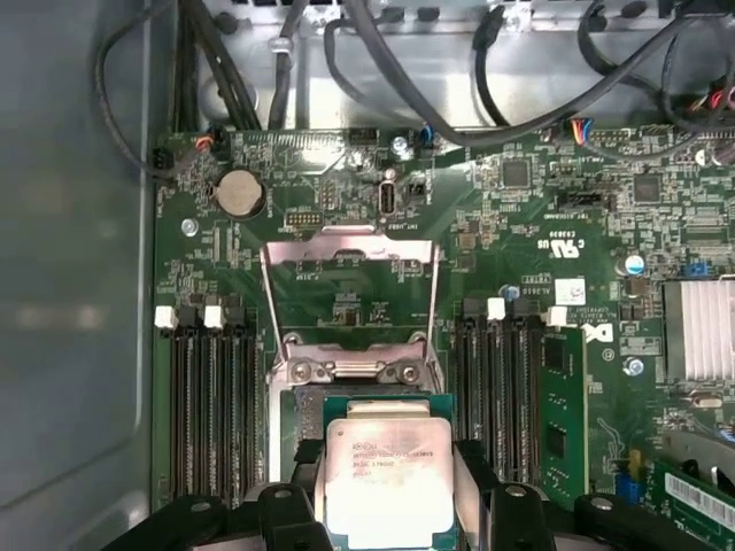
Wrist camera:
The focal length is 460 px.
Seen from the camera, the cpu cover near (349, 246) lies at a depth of 20 centimetres.
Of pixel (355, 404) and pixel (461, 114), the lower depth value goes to pixel (355, 404).
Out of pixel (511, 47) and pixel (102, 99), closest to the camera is pixel (102, 99).
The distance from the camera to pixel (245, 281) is 20 centimetres.
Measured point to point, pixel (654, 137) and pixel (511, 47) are 8 centimetres apart.
